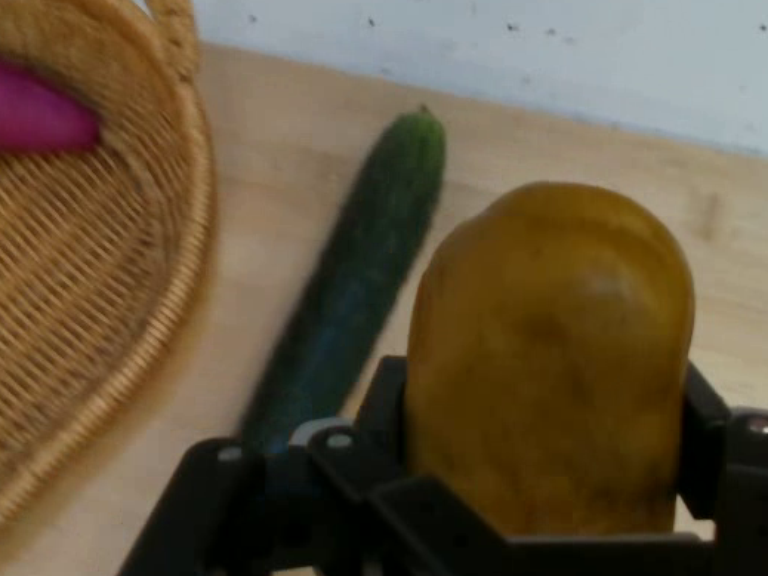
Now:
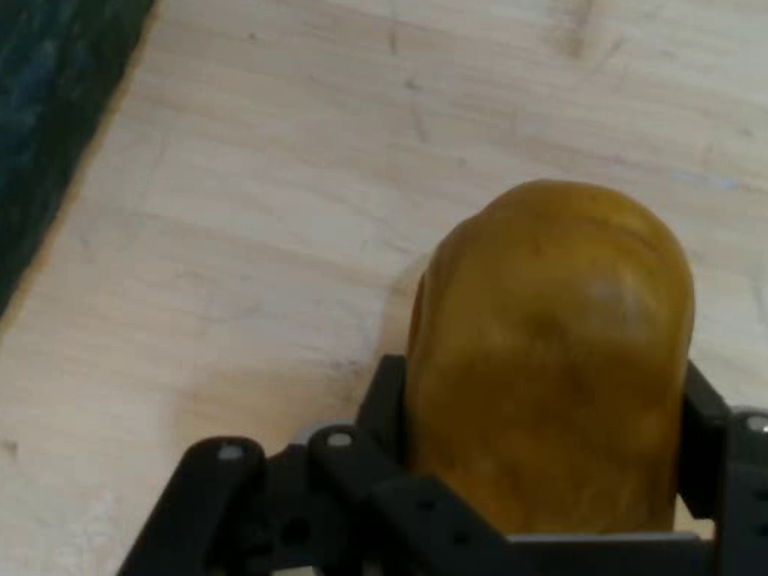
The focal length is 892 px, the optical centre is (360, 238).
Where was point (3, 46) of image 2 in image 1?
[371, 237]
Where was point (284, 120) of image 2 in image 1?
hidden
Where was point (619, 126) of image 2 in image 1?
[741, 284]
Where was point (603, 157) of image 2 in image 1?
[731, 304]
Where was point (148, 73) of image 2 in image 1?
[433, 248]
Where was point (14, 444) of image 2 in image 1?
hidden
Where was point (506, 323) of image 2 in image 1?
moved
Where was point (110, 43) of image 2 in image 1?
[422, 233]
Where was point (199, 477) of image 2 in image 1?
on the gripper
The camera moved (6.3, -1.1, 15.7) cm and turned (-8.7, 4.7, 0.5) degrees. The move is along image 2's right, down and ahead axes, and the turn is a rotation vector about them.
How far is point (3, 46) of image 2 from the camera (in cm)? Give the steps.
Match in image 1: (371, 237)
Lens distortion: small
Without the rotation = (371, 237) rotated by (8.7, -4.7, -0.5) degrees = (297, 100)
Disparity in x = 297 - 3 = 294 px
Pixels from centre = 297 - 360 = -63 px
Depth = (focal length × move right - pixels from centre × move ahead) / disparity = (892 × 6.3 - (-63) × 15.7) / 294 = (5619.6 - (-989.1)) / 294 = 6608.7 / 294 = 22.5 cm
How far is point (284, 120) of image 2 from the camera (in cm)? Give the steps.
Match in image 1: hidden, so can't triangulate
Depth ≈ 26.0 cm
